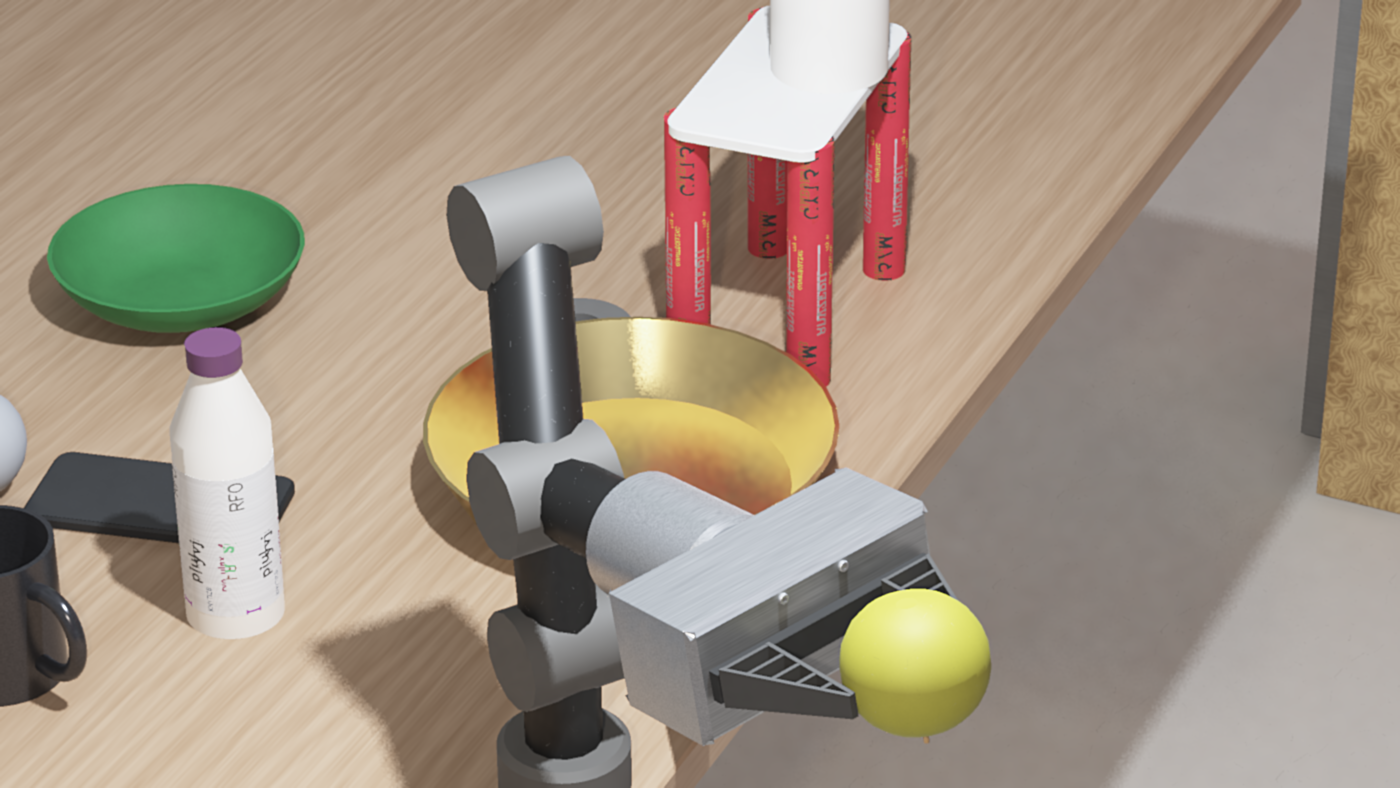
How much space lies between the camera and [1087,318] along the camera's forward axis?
3983mm

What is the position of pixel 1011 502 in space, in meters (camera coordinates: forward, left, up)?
(3.698, -0.295, -0.103)

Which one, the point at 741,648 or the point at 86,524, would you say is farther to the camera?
the point at 86,524

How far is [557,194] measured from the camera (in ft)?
6.093

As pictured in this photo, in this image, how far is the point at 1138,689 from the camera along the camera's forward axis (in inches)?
135.68

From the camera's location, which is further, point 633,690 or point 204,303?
point 204,303

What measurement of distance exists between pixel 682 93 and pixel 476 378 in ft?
1.465

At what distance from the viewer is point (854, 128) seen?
8.670 feet

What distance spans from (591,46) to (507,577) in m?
0.653

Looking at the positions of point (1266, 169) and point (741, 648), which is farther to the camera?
point (1266, 169)

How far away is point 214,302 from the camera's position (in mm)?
2445

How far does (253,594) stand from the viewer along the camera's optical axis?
2.136m

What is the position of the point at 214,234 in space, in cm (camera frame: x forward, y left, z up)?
(249.8, 31.1, 10.2)

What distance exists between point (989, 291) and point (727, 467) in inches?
10.44

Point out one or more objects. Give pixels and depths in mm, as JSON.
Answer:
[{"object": "bottle", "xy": [225, 494], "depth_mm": 2097}, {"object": "mug", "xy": [34, 612], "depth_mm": 2076}]

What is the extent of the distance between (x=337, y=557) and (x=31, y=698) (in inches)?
8.04

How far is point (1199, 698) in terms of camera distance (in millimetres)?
3435

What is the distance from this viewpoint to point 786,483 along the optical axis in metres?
2.268
